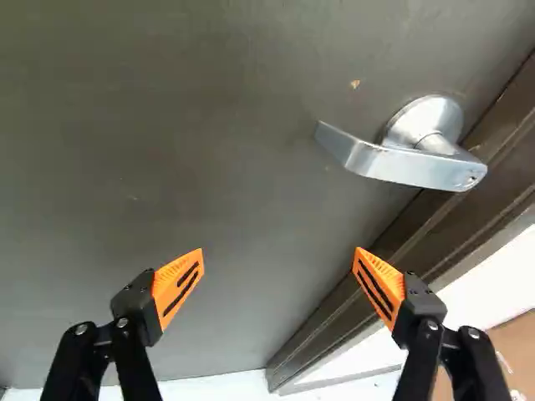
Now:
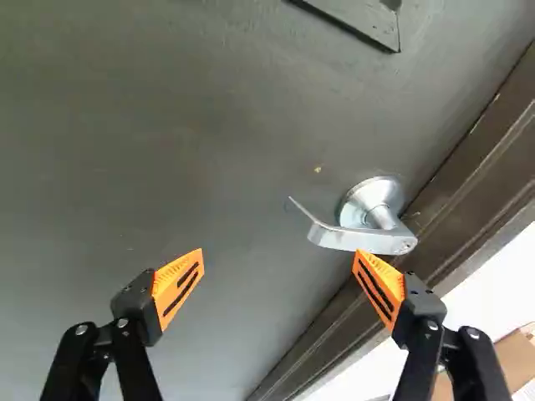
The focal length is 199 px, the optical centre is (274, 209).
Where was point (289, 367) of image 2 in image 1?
[311, 331]
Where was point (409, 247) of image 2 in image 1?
[474, 180]
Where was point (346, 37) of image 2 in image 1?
out of view
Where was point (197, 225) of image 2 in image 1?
[208, 167]
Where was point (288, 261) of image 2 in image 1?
[313, 213]
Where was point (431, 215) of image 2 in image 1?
[494, 148]
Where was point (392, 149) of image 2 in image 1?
[453, 53]
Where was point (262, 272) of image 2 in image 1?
[284, 227]
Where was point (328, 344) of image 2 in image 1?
[354, 307]
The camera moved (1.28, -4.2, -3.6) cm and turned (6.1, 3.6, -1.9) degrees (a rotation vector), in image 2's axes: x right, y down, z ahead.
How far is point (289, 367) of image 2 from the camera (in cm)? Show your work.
Match in image 1: (311, 331)
Lens distortion: small
Corrected for the turn = (311, 331) rotated by (-6.1, -3.6, 1.9) degrees = (296, 362)
Parallax in x = 296 - 289 = 7 px, too small to triangulate
Depth ≈ 48.6 cm
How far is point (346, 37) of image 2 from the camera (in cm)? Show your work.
Match in image 1: out of view, so can't triangulate
Depth ≈ 15.0 cm
